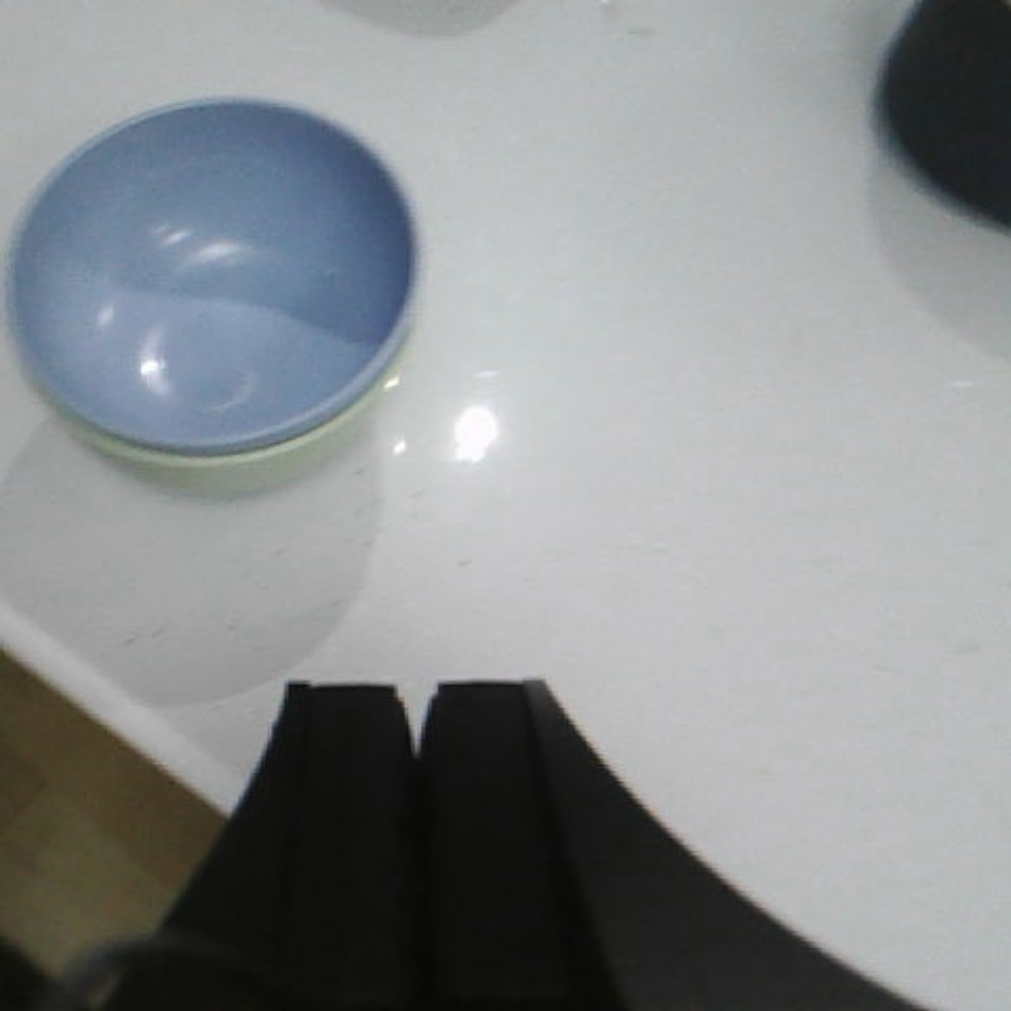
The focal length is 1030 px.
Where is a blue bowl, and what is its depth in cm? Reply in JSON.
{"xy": [209, 274], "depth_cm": 39.6}
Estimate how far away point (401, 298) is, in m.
0.347
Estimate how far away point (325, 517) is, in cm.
37.6
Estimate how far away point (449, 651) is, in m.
0.351
